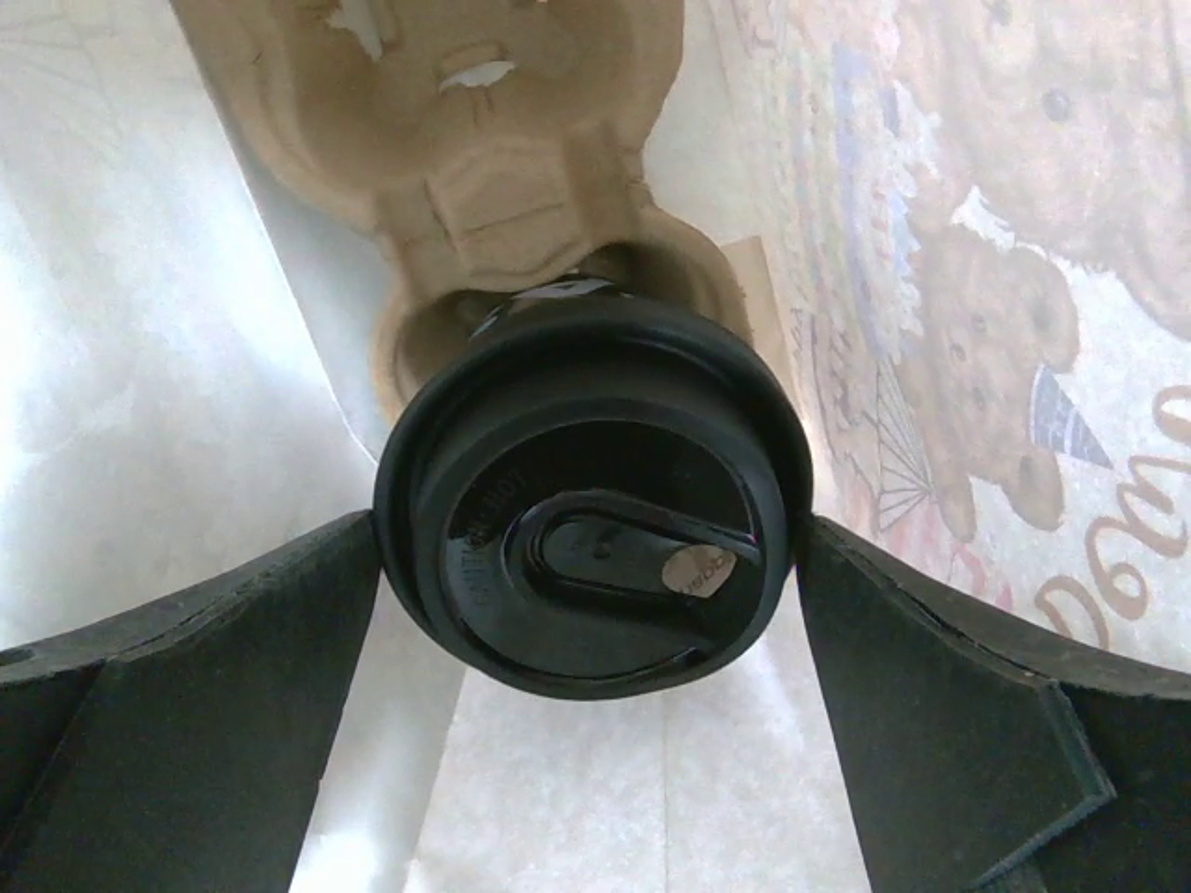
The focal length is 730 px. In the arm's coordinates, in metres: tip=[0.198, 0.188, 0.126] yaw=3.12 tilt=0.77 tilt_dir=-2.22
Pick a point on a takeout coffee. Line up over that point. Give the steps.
Takeout coffee: at (592, 518)
Going straight down, the gripper lands at: (583, 533)
Gap right in the image ~ -0.004 m
Gap up in the image ~ 0.008 m
Image right, in the arm's axes = (cos(yaw), sin(yaw)) = (cos(3.12), sin(3.12)) = (-1.000, 0.022)
Image up, in the arm's axes = (-sin(yaw), cos(yaw)) = (-0.022, -1.000)
Move = gap right * image right + gap up * image up = -0.004 * (-1.000, 0.022) + 0.008 * (-0.022, -1.000) = (0.004, -0.008) m
Goal = tip + move = (0.198, 0.188) + (0.004, -0.008) = (0.202, 0.180) m
Distance to move = sqrt(0.004**2 + (-0.008)**2) = 0.009 m
Lined up to begin with (within 0.02 m)? 0.009 < 0.02, so yes
